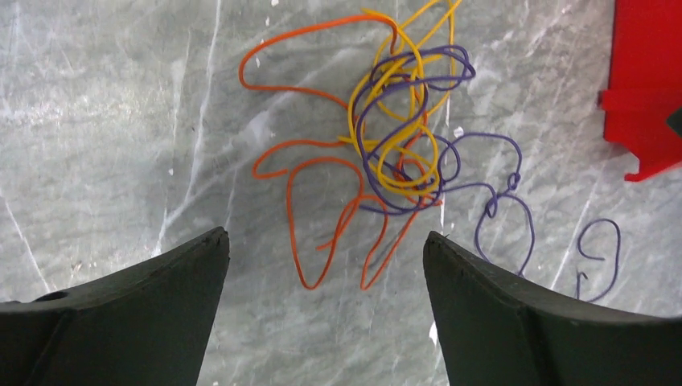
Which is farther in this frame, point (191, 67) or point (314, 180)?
point (314, 180)

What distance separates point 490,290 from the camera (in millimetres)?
84

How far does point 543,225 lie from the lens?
0.259m

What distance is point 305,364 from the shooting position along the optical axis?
0.218 meters

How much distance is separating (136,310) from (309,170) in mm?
119

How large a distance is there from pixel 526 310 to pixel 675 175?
1.134 feet

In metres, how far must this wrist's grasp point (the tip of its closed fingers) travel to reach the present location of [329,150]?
0.059

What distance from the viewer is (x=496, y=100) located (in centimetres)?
21.9

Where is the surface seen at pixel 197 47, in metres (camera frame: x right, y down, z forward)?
(-0.065, -0.067, 0.158)

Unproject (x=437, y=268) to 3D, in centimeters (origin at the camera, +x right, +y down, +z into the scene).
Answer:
(3.6, 2.7, 12.6)

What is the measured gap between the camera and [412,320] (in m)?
0.238

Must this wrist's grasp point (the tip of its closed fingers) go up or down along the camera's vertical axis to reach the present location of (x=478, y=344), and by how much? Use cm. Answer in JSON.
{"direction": "down", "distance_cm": 2.1}

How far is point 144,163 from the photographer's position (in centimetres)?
16.2

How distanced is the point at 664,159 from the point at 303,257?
238 millimetres

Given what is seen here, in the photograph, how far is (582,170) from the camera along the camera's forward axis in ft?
0.851

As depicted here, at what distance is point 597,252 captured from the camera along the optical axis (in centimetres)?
28.8

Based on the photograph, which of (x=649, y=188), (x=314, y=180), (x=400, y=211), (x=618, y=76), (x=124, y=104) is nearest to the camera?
(x=124, y=104)

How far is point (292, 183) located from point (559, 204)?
0.671 ft

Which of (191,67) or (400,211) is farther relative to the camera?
(400,211)

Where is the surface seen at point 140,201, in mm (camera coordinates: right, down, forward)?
(-95, 3, 165)

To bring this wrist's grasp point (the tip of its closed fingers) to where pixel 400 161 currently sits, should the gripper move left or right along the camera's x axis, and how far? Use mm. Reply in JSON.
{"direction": "right", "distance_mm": 42}

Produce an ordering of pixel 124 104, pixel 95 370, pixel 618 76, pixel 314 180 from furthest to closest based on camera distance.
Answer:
pixel 618 76 > pixel 314 180 > pixel 124 104 > pixel 95 370

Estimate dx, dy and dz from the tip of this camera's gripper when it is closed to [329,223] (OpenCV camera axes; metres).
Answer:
(0.000, -0.001, 0.051)

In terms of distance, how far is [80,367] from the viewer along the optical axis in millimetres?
65

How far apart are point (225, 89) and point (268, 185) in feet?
0.169

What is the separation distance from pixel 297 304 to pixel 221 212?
71 millimetres

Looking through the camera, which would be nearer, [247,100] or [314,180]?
[247,100]
